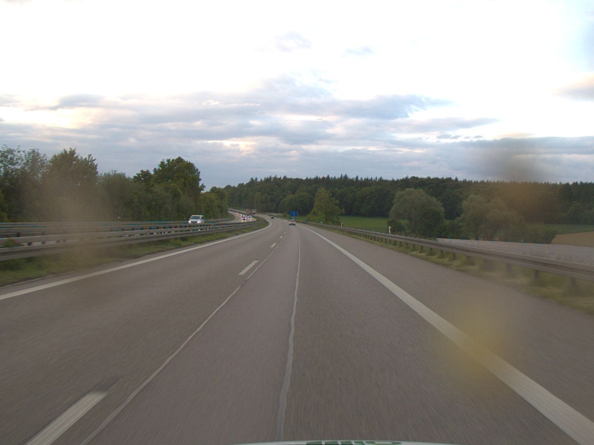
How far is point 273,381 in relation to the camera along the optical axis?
228 inches

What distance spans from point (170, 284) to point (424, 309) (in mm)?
6159

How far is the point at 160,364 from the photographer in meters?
6.30

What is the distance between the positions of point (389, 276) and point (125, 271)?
292 inches

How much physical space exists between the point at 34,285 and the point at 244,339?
7.43 metres

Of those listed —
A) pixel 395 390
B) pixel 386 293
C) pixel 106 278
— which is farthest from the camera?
pixel 106 278

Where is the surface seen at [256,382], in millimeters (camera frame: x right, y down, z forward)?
(-384, 1443, 5710)

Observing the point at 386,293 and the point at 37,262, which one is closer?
the point at 386,293

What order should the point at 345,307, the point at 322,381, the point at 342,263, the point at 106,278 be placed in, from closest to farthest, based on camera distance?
the point at 322,381, the point at 345,307, the point at 106,278, the point at 342,263

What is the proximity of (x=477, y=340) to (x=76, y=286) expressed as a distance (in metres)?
9.10

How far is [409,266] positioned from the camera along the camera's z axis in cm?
2005

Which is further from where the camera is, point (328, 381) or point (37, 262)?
point (37, 262)

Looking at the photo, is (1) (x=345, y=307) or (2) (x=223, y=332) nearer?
(2) (x=223, y=332)

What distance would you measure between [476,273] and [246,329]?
10.8m

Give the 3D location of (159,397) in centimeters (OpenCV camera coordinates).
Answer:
(-116, 142, 516)

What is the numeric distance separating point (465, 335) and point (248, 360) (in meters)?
3.13

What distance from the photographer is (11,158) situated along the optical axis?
187ft

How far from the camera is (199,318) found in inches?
363

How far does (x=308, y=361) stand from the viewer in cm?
645

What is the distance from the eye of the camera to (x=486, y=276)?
16586mm

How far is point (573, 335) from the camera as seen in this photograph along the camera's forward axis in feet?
26.3

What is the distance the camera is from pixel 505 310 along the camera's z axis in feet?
33.4

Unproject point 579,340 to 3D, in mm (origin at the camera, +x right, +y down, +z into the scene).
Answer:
(3638, 1454, 7592)
